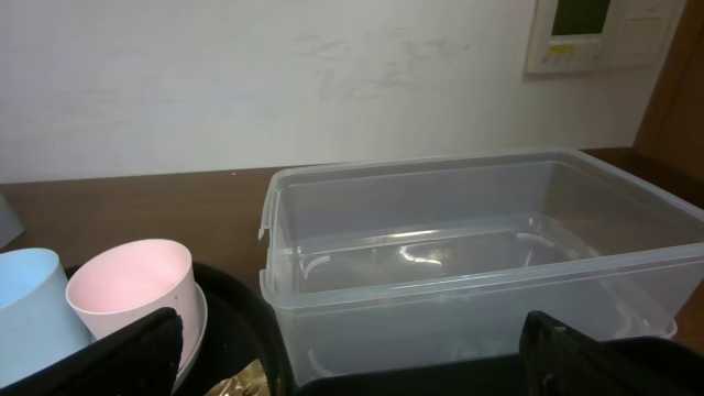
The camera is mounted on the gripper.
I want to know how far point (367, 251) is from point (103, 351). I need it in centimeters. 34 centimeters
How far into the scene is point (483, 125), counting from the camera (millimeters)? 629 millimeters
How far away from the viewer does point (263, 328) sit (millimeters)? 296 millimeters
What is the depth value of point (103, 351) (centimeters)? 7 centimeters
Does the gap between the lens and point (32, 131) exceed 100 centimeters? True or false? False
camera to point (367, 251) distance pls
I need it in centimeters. 40 centimeters
